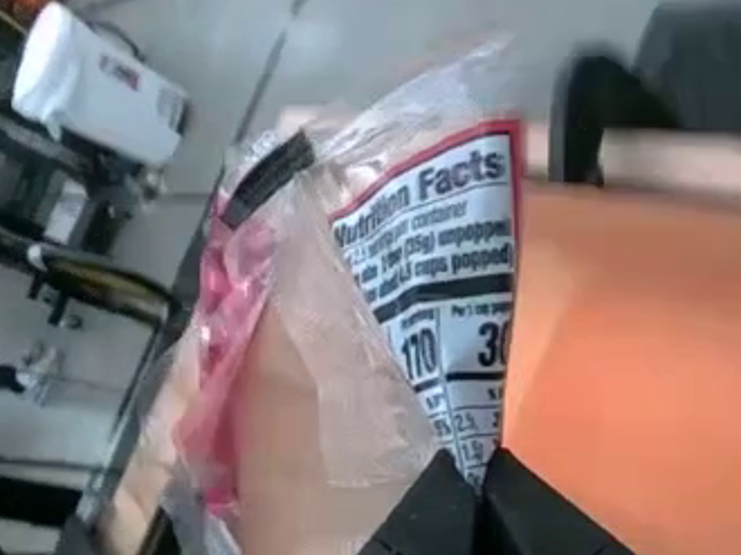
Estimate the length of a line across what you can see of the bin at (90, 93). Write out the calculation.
Physical size ≈ 31.8 cm
Opposite edges: (77, 132), (126, 49)
Apparent size = √((126 − 77)² + (132 − 49)²) = 96 px
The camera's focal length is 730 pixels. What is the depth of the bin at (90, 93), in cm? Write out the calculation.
Depth = focal length × physical size ÷ apparent size = 730 × 31.8 ÷ 96 = 241.8 cm
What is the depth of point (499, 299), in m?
0.100
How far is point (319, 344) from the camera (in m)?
0.125
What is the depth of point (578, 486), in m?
0.277
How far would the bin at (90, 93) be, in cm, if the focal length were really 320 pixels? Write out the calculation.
Depth = focal length × physical size ÷ apparent size = 320 × 31.8 ÷ 96 = 106.0 cm
